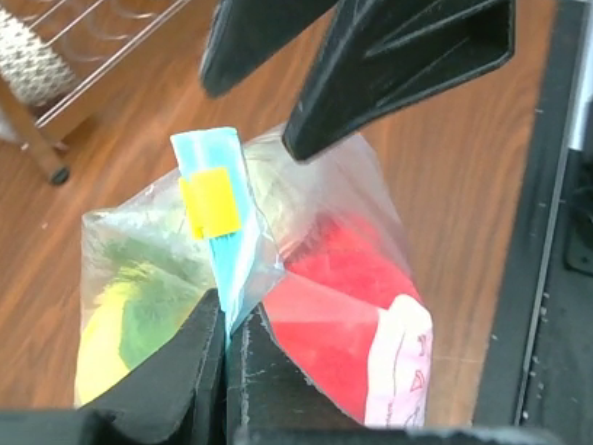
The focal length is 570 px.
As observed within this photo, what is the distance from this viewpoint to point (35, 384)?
0.488m

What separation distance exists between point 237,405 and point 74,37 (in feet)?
2.062

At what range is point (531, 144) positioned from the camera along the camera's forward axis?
0.583m

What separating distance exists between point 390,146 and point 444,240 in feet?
0.371

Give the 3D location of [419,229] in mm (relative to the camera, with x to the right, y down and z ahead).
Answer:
(116, 6, 545)

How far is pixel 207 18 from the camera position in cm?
66.4

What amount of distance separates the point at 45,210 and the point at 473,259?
0.420 meters

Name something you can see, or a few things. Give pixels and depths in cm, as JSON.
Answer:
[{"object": "zipper", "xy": [223, 237], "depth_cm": 12.3}]

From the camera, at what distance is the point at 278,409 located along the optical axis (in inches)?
3.01

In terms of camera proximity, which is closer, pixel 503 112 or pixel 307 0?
pixel 307 0

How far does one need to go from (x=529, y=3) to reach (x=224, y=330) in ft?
2.226

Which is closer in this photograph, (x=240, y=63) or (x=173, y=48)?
(x=240, y=63)

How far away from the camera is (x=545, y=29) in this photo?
0.646 metres

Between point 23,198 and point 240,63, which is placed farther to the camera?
point 23,198

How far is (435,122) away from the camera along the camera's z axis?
59.5 centimetres

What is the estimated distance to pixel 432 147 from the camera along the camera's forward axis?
1.913 ft

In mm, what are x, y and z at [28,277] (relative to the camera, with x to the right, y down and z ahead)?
(-258, 52, 531)

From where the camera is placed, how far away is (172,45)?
2.122 ft
